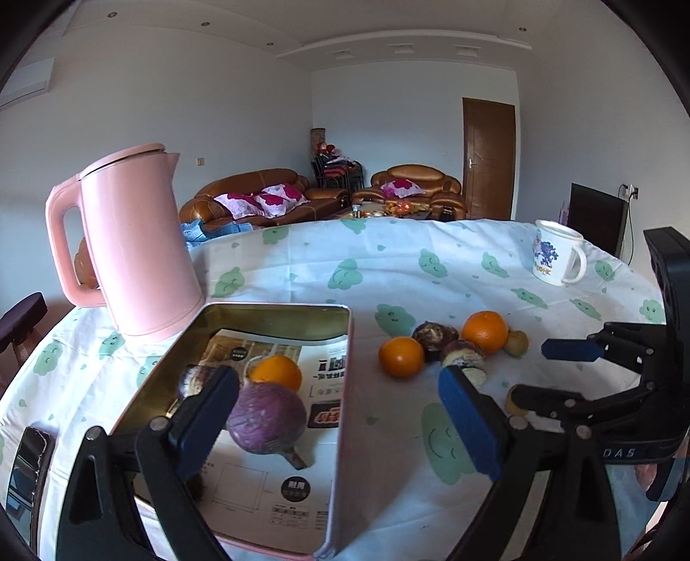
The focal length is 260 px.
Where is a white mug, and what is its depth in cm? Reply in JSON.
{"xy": [556, 244], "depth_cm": 31.5}
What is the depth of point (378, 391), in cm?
20.4
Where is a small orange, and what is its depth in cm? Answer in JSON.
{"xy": [279, 369], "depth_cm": 18.9}
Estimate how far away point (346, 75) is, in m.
3.38
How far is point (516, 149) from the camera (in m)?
2.97
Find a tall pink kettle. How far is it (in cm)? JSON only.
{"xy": [149, 289], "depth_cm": 24.9}
